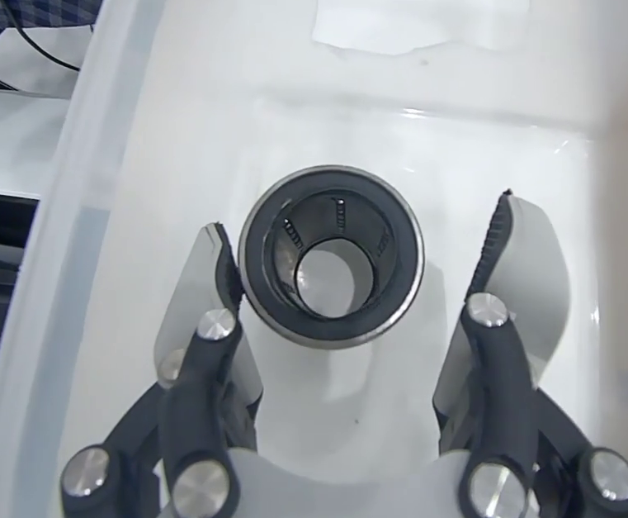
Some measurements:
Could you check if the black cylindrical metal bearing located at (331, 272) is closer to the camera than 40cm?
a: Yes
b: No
a

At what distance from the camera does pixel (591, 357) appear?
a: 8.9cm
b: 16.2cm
b

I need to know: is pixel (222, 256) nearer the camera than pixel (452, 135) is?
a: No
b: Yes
b

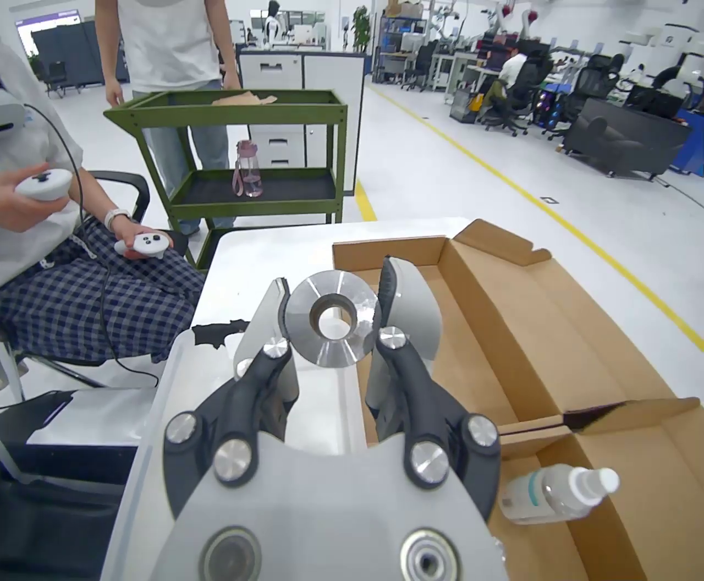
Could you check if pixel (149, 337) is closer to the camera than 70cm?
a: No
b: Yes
b

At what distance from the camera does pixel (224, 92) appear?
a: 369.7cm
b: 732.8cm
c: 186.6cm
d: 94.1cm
d

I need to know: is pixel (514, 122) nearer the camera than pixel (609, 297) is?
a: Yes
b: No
b

